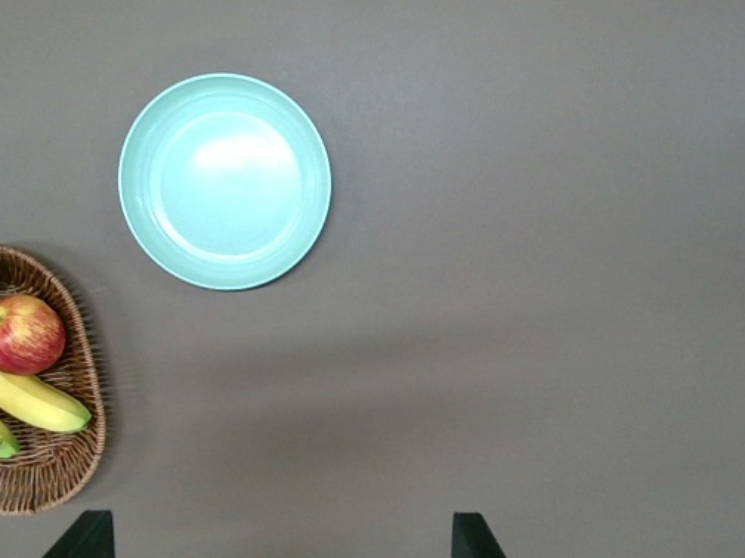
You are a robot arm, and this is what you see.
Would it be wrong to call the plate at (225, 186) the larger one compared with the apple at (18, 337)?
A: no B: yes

A

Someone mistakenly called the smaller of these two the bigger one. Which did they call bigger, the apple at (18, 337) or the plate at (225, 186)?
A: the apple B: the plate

A

